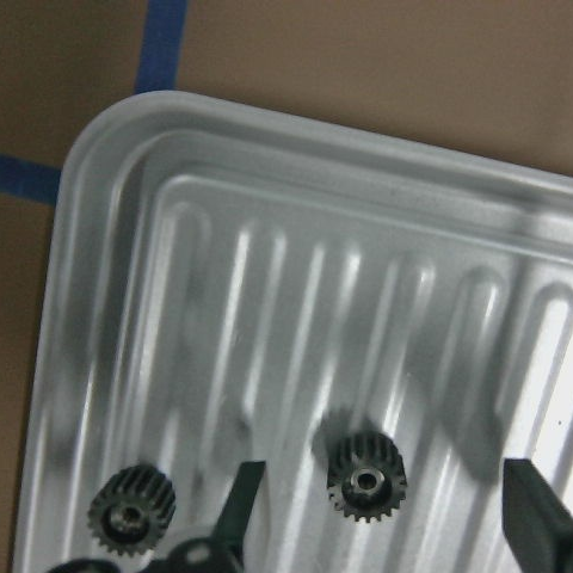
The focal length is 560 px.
> The gripper tips — how far from the gear at pixel [365, 474]?
about 0.5 in
